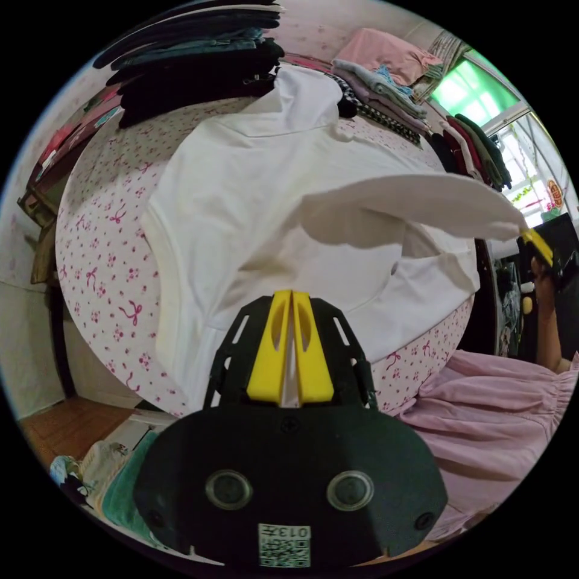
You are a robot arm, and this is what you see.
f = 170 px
Please tell me the depth of the spot at (155, 341) as seen from the camera. Reply in plain English.
Answer:
The distance from the camera to the spot at (155, 341) is 15.2 centimeters.
Is the spot at (143, 293) less than 40 centimeters from the camera?
Answer:
Yes
Please report the distance between the lens and the spot at (398, 398). Reply in plain English.
Answer:
The spot at (398, 398) has a depth from the camera of 22.1 centimeters.
Tell me which of the spot at (404, 166) and the spot at (184, 297) sits nearer to the lens. Reply in plain English.
Answer:
Out of the spot at (404, 166) and the spot at (184, 297), closest to the camera is the spot at (184, 297).
